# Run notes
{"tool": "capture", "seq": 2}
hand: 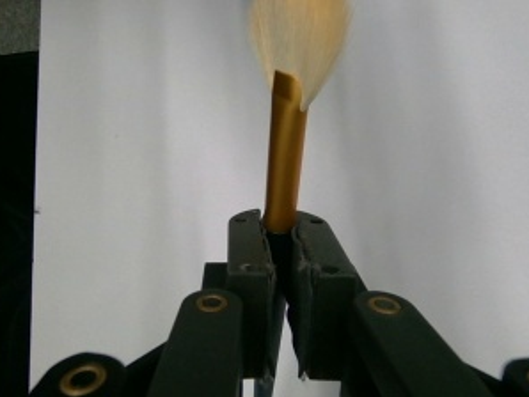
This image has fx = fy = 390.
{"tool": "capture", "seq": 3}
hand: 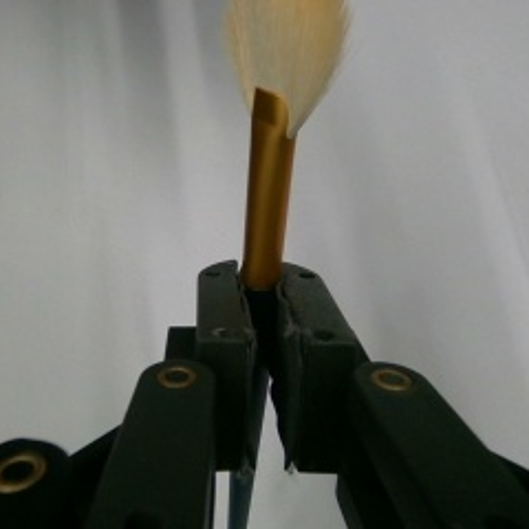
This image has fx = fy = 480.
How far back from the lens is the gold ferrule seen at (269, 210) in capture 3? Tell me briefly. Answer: Roughly 3.6 inches from the viewpoint.
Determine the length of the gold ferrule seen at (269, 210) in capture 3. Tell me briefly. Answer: Roughly 1.6 inches.
